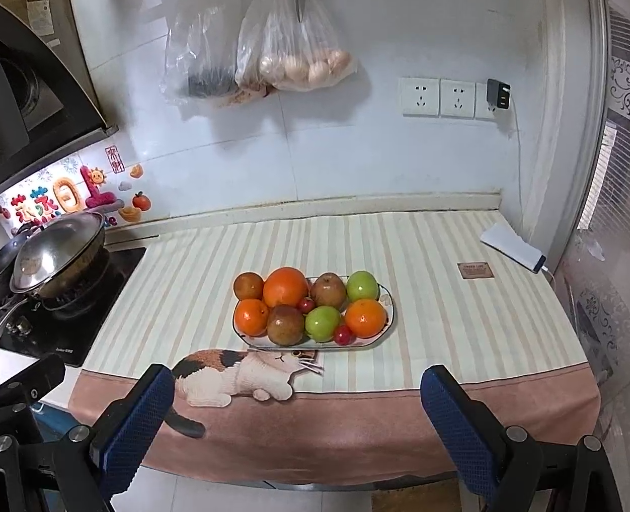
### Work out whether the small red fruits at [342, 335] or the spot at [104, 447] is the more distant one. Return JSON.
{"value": "small red fruits at [342, 335]"}

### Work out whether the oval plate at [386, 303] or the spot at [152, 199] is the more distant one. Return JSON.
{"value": "spot at [152, 199]"}

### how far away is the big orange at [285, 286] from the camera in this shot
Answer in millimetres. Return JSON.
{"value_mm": 503}

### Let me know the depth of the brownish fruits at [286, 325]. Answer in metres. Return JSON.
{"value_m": 0.451}

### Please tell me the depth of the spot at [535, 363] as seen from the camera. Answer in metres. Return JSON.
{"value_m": 0.398}

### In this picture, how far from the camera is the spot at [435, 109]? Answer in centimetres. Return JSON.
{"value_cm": 60.6}

